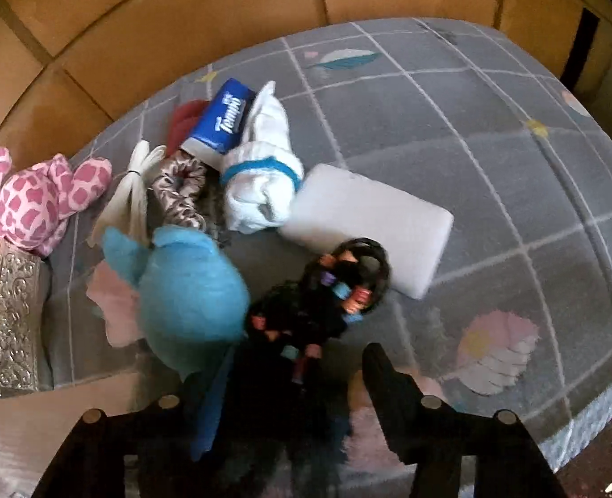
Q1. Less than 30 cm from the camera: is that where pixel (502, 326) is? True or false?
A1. True.

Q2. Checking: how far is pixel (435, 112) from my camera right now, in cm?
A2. About 20.7 cm.

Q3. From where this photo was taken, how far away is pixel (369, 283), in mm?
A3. About 129 mm.

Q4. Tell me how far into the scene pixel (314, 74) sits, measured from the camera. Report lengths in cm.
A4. About 25.4 cm.

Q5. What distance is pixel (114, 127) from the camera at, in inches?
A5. About 12.2 in.

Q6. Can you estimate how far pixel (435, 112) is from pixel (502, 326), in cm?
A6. About 18.5 cm.

